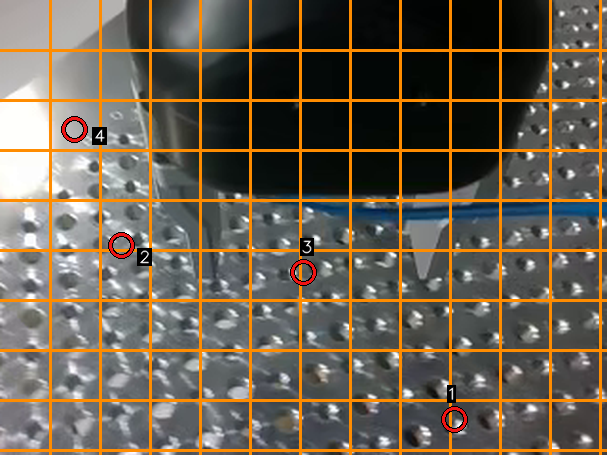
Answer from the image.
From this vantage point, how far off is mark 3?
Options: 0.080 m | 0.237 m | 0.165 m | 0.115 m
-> 0.237 m
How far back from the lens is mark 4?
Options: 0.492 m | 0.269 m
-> 0.269 m
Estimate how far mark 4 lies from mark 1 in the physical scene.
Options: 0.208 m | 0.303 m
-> 0.208 m
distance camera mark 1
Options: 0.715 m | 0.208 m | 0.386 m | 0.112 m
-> 0.208 m
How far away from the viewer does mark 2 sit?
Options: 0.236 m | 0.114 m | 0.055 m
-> 0.236 m
